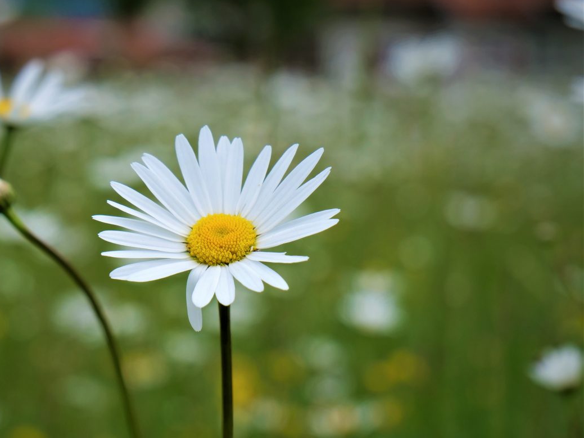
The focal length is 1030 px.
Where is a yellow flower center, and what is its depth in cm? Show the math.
Position in the image: (221, 239)
Endpoints: (186, 245), (255, 233)
Size in the image = sqrt((255 - 186)^2 + (245 - 233)^2) = 70 px
Physical size: about 1.4 cm
Distance from the camera = focal length * physical size / size in the image = 1030 * 1.4 / 70 = 20.6 cm
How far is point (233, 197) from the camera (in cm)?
21.8
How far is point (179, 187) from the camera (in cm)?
21.9
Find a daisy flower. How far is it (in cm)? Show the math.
Position in the image: (215, 221)
Endpoints: (103, 254), (325, 178)
Size in the image = sqrt((325 - 103)^2 + (254 - 178)^2) = 235 px
Physical size: about 4.8 cm
Distance from the camera = focal length * physical size / size in the image = 1030 * 4.8 / 235 = 21.0 cm
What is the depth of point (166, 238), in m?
0.21
